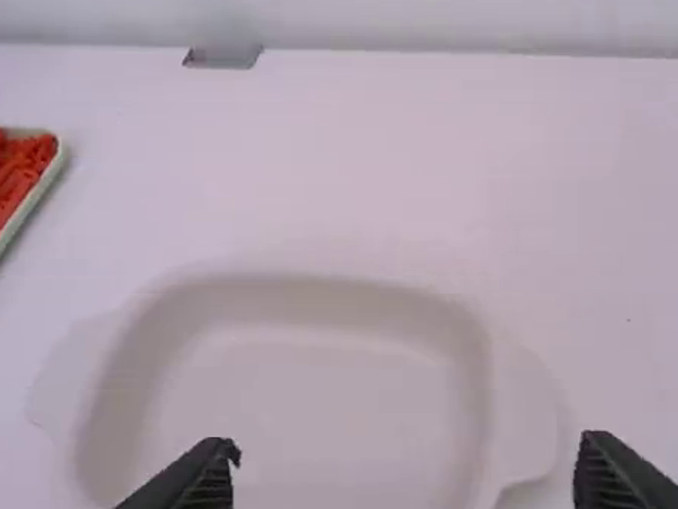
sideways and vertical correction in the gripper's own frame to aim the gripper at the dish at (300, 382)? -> Move the gripper 0.057 m left and 0.124 m down.
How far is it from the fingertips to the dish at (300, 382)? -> 0.224 m in a straight line.
